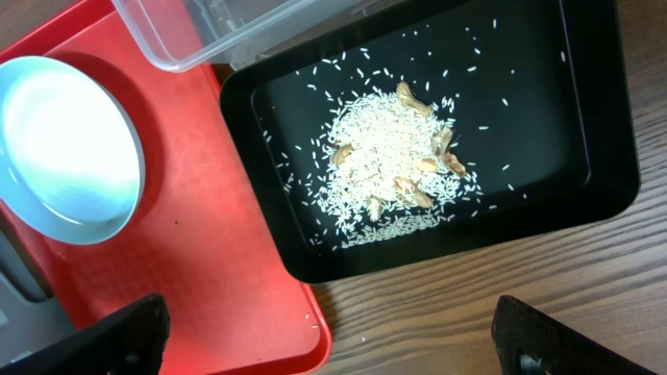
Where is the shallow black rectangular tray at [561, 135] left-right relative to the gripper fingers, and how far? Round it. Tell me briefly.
Roughly 18 cm to the right.
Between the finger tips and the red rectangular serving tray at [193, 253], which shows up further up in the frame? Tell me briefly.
In the frame, the red rectangular serving tray at [193, 253] appears further up.
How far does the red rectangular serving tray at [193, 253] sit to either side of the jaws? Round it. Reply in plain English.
14 cm to the left to line up with the red rectangular serving tray at [193, 253].
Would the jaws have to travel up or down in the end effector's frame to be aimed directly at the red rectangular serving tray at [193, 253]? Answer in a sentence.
In the tool frame, pointing straight at the red rectangular serving tray at [193, 253] requires the gripper to move down.
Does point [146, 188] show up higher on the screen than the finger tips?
Yes.
